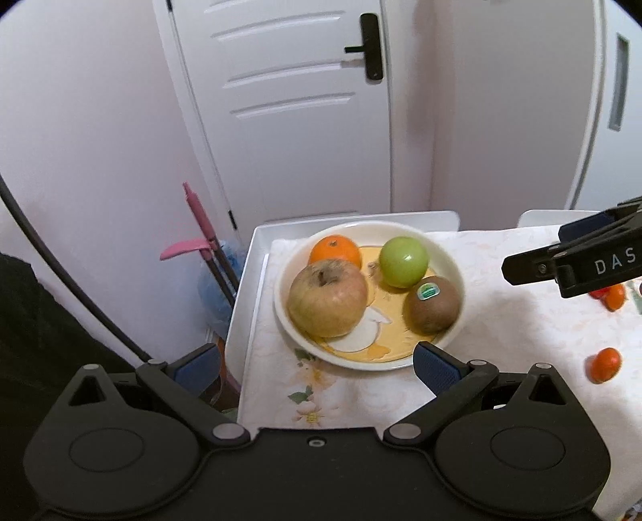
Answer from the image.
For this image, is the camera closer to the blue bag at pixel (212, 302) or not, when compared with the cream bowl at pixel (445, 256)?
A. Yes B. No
B
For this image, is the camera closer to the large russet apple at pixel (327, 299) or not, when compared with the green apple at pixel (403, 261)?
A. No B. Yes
B
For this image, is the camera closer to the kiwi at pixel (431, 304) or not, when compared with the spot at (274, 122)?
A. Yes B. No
A
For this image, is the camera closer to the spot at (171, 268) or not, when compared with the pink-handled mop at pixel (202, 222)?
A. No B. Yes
A
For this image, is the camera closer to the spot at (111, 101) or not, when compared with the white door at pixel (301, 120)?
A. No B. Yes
B
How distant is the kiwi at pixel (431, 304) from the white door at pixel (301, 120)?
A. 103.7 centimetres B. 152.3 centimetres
A
